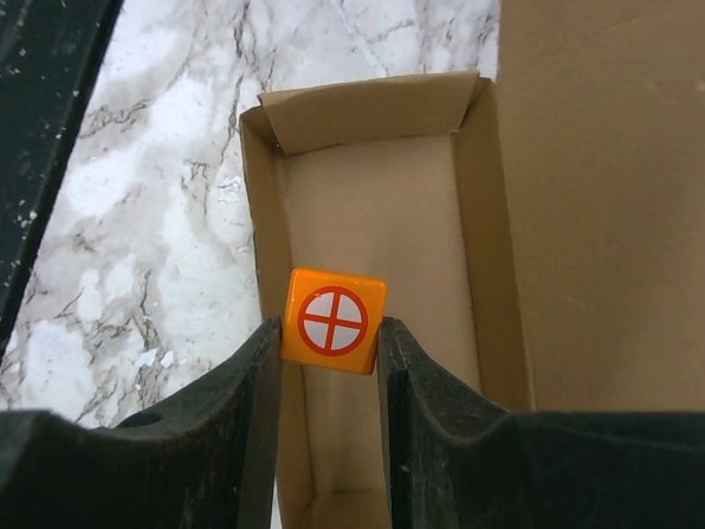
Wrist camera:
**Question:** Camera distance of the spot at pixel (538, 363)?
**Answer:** 6.7 inches

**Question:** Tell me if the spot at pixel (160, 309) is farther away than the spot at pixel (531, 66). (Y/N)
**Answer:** Y

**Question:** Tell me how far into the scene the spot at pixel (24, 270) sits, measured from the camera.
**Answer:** 9.5 inches

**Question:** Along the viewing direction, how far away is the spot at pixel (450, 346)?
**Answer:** 8.9 inches

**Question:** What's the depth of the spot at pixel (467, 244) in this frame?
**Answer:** 8.9 inches

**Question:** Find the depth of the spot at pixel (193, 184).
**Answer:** 9.5 inches

